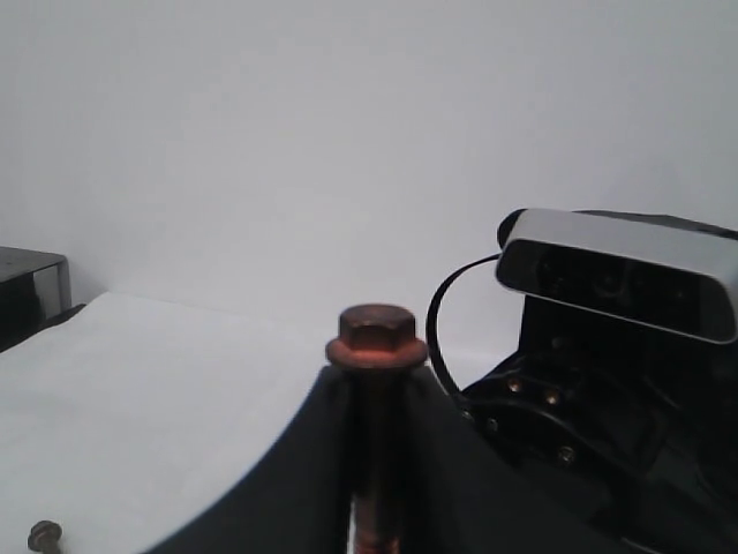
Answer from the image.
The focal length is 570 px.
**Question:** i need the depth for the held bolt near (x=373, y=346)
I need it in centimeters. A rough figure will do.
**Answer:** Depth: 10 cm.

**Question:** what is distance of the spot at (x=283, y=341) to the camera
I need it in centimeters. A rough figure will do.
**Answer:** The depth is 69 cm.

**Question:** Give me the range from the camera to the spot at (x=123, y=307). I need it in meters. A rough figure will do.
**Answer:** Its depth is about 0.76 m.

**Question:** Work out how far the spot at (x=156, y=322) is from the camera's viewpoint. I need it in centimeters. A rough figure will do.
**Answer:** That's 72 cm.

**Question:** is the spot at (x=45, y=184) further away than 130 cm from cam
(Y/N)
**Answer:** N

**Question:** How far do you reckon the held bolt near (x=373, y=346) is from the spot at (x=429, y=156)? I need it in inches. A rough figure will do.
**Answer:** The distance is about 22 in.

